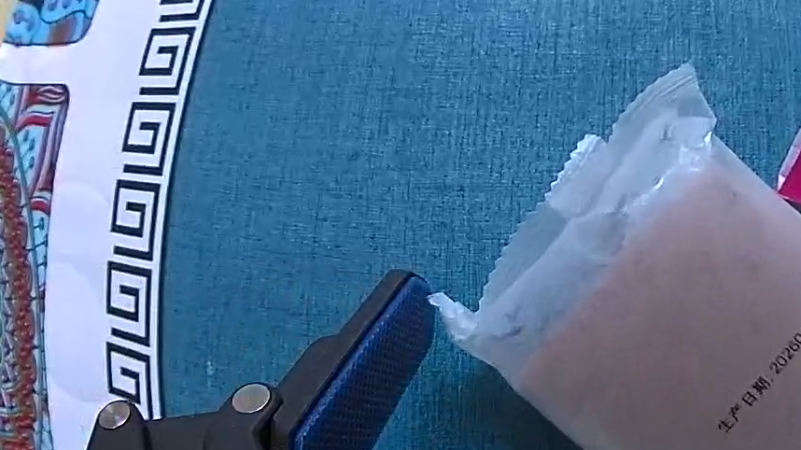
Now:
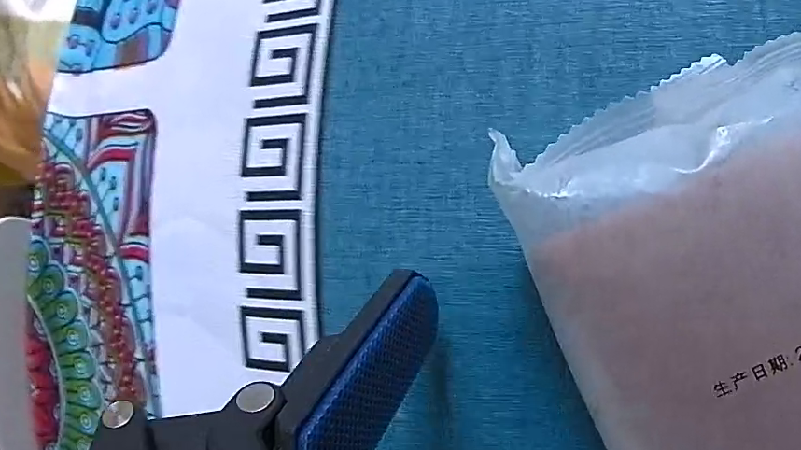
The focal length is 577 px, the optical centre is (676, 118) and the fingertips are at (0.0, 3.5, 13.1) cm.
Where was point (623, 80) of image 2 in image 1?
[415, 100]
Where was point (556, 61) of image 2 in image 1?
[366, 78]
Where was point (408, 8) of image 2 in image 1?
[263, 21]
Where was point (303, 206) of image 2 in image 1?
[162, 182]
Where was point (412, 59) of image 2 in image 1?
[258, 65]
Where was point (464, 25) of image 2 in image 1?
[301, 40]
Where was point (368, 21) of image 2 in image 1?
[232, 29]
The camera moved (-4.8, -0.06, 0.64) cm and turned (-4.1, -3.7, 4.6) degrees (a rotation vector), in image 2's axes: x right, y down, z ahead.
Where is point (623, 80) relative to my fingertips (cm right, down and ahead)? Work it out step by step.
Match in image 1: (415, 100)
Lens distortion: too large to triangulate
Depth by eye ≈ 14.2 cm
Right of the camera = (x − centre x) × depth / focal length = (623 − 676) × 14.2 / 577 = -1.3 cm
Down from the camera = (y − centre y) × depth / focal length = (80 − 118) × 14.2 / 577 = -0.9 cm
From the fingertips = (right, down, depth) − fingertips = (-1.3, -0.9, 14.2) − (0.0, 3.5, 13.1) = (-1.3, -4.4, 1.1) cm
Between the fingers? no
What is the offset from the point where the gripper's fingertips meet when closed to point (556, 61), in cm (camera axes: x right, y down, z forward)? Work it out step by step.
Match in image 1: (366, 78)
Lens distortion: too large to triangulate
Depth by eye ≈ 14.2 cm
Right of the camera = (x − centre x) × depth / focal length = (556 − 676) × 14.2 / 577 = -3.0 cm
Down from the camera = (y − centre y) × depth / focal length = (61 − 118) × 14.2 / 577 = -1.4 cm
From the fingertips = (right, down, depth) − fingertips = (-3.0, -1.4, 14.2) − (0.0, 3.5, 13.1) = (-3.0, -4.9, 1.1) cm
Between the fingers? no
